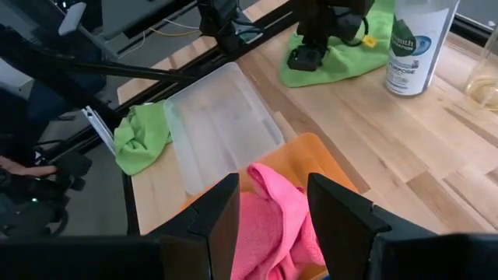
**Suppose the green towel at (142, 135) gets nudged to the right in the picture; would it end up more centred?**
yes

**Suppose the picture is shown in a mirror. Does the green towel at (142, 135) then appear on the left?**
no

